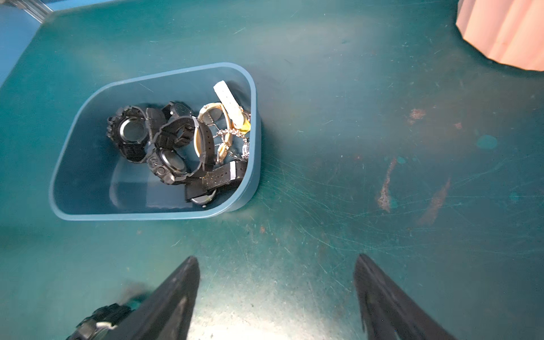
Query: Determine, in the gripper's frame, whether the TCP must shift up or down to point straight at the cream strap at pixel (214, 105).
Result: up
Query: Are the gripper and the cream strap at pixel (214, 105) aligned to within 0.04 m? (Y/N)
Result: N
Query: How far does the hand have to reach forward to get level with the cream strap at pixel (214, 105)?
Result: approximately 0.197 m
